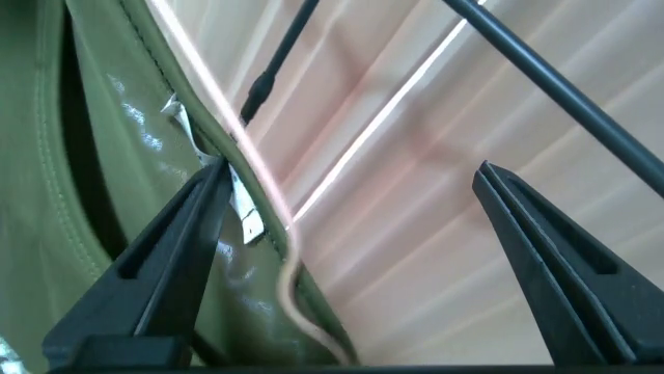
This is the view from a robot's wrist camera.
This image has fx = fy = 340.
<question>What's the depth to the point at (513, 350) (cm)?</question>
<answer>Around 65.4 centimetres.</answer>
<question>Can you tell how far the point at (527, 326) is from the camera (cm)?</question>
<answer>Somewhere near 63.7 centimetres.</answer>
<question>How much is the distance from the point at (527, 326) to the point at (513, 350) (cm)?</question>
<answer>They're about 5.9 centimetres apart.</answer>
